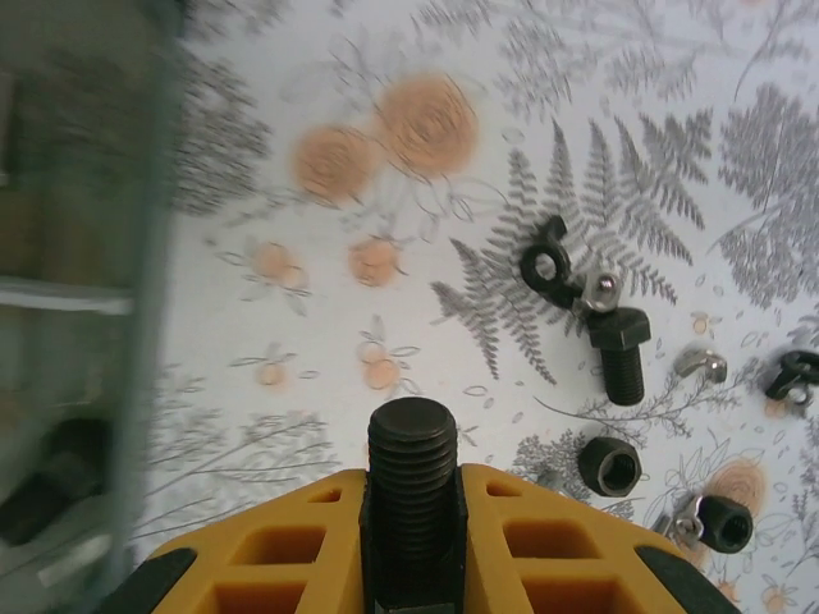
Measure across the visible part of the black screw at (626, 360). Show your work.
Actual size ≈ 4.1 cm
Opposite edges: (614, 310), (637, 401)
Size in the image = sqrt((637 - 614)^2 + (401 - 310)^2) = 94 px
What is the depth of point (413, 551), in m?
0.084
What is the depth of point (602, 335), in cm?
20.6
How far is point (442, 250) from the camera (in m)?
0.202
